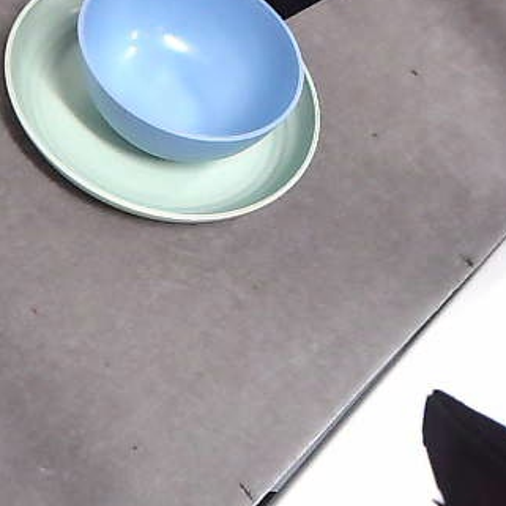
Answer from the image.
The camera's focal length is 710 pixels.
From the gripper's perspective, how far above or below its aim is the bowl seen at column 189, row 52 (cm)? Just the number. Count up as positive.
+2.2

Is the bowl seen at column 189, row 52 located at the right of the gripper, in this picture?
Yes.

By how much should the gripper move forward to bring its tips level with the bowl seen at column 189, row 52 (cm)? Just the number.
38.7

